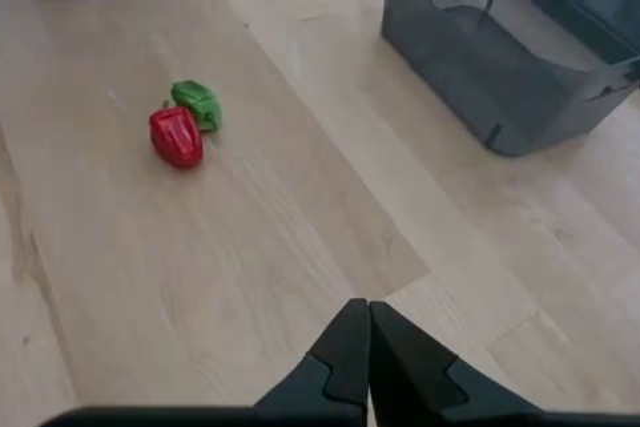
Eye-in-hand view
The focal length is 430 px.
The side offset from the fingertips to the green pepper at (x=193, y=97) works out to 0.097 m left.
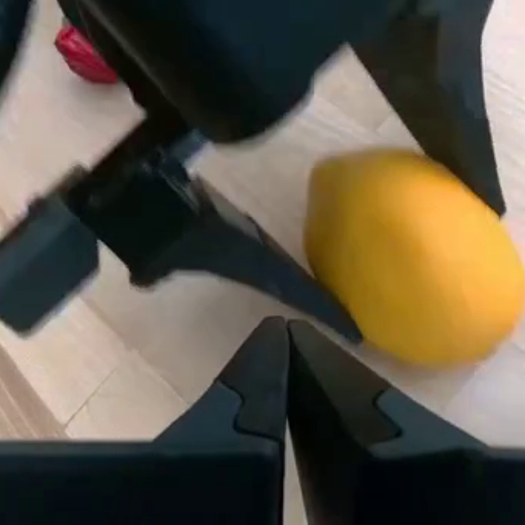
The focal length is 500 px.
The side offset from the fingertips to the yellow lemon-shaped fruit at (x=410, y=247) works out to 0.036 m right.
